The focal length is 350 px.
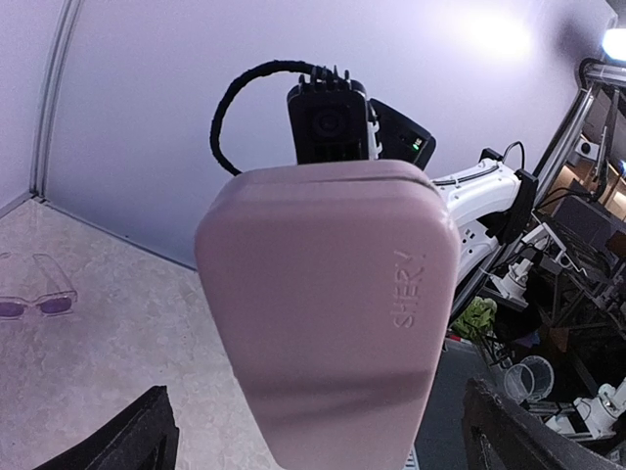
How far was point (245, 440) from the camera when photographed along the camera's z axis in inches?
15.50

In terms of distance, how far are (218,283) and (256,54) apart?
56.3 cm

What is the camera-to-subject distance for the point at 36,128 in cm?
53.7

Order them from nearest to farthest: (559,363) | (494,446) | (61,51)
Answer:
(494,446), (61,51), (559,363)

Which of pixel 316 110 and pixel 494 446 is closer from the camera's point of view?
pixel 494 446

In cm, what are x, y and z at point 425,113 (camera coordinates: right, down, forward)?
(20.7, -22.7, 59.1)

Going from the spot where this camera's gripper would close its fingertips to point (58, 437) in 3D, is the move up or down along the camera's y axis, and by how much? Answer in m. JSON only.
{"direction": "down", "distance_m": 0.177}

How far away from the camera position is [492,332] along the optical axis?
0.864 metres

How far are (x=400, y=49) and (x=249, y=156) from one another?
339 millimetres

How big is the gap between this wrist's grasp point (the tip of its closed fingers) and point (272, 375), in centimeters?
2.0

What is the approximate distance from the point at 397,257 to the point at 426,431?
584 millimetres

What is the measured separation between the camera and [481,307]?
873 millimetres

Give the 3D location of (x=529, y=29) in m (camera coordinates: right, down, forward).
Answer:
(0.424, -0.404, 0.502)

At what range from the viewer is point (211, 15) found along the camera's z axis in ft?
1.648

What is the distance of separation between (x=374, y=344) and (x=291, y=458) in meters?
0.092

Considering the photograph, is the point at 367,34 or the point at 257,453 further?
the point at 367,34

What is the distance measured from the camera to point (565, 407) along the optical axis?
69.7cm

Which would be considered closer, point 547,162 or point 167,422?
point 167,422

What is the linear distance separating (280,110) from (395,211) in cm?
56.8

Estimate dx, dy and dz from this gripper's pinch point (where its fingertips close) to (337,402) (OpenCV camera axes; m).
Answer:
(0.007, 0.008, 0.017)

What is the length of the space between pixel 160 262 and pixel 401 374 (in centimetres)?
60.5

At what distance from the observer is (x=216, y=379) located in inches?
18.03

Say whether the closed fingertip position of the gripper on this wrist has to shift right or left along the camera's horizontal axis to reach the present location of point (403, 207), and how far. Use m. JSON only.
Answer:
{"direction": "right", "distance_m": 0.019}

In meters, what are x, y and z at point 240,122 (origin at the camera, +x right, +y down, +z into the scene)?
(-0.135, -0.206, 0.600)

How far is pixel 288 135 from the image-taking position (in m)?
0.615

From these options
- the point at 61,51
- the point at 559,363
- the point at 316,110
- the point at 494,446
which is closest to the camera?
the point at 494,446

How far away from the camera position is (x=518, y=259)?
4.121 ft
